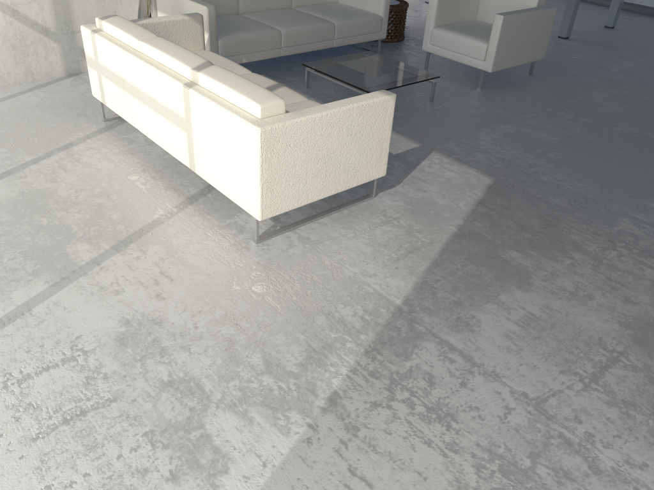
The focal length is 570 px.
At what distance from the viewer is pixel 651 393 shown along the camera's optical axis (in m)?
2.00

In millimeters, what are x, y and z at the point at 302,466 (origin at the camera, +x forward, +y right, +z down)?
(1682, -73, 657)

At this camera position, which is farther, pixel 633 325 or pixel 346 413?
pixel 633 325

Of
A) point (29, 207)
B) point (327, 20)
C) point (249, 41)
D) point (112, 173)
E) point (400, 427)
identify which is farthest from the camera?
point (327, 20)

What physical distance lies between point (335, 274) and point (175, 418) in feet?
3.12

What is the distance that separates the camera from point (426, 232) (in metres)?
2.80

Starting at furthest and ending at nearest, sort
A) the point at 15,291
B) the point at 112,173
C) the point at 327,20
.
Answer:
1. the point at 327,20
2. the point at 112,173
3. the point at 15,291

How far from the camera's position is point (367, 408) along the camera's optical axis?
1.88m

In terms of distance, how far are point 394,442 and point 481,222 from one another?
1.48 metres

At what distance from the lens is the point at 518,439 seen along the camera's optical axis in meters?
1.80

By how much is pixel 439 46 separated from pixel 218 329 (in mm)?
3637

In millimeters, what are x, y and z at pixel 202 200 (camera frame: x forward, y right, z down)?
(2937, -644, -233)

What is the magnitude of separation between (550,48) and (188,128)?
4.68 meters

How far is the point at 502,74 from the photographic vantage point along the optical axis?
5073 mm

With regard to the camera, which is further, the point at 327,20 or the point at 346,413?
the point at 327,20

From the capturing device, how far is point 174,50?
2.86 metres

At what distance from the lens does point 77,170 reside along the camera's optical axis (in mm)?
3128

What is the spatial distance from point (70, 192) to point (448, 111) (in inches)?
105

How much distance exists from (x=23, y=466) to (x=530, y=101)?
4.21 metres

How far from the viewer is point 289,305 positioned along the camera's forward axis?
2281mm

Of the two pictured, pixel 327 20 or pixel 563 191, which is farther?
pixel 327 20

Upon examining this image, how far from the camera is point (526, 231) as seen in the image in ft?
9.41

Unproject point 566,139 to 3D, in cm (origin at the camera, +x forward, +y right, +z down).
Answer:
(391, 165, -73)
